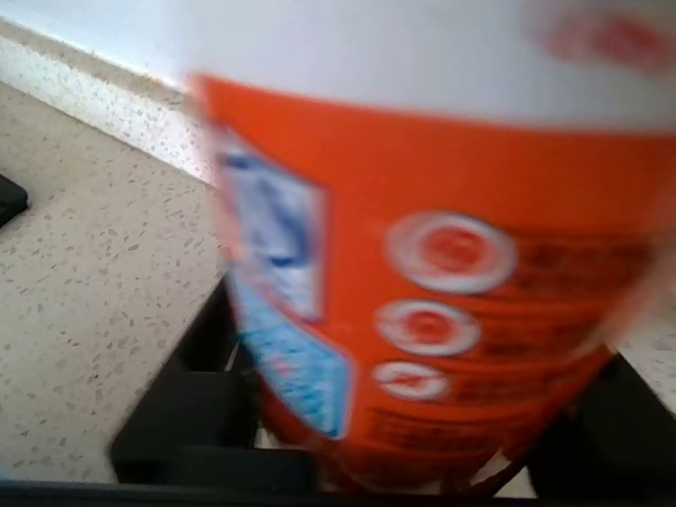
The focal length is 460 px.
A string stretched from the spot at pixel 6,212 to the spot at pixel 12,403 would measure 102 millimeters.
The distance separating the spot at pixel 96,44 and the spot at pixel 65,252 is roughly 107 millimeters.
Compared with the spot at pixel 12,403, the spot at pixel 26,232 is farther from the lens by 52 millimeters.
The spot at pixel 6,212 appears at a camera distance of 223 millimeters.
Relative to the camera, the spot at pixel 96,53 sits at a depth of 236 millimeters.
